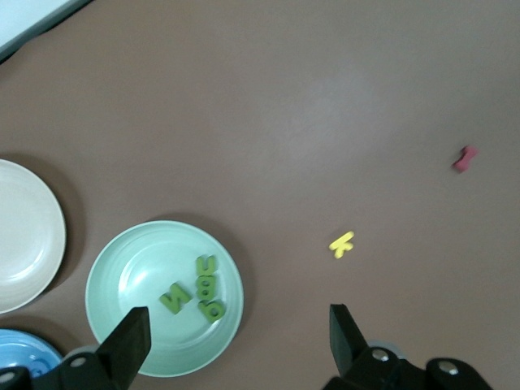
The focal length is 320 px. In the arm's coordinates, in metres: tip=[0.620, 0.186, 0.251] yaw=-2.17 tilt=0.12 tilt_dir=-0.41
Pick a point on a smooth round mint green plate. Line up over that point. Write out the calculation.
Smooth round mint green plate: pixel (154, 255)
Going straight down, the gripper lands at: (256, 241)
Offset right in the image ~ -0.134 m
Offset up in the image ~ -0.016 m
Image right, in the arm's axes = (cos(yaw), sin(yaw)) = (cos(-2.17), sin(-2.17)) = (-0.564, -0.826)
Image up, in the arm's axes = (-sin(yaw), cos(yaw)) = (0.826, -0.564)
Move = offset right * image right + offset up * image up = -0.134 * (-0.564, -0.826) + (-0.016) * (0.826, -0.564) = (0.062, 0.120) m
Goal = tip + move = (0.620, 0.186) + (0.062, 0.120) = (0.682, 0.306) m
Length of the move = sqrt(0.062**2 + 0.120**2) = 0.135 m
Lined up before the move (within 0.02 m)? 0.135 >= 0.02, so no
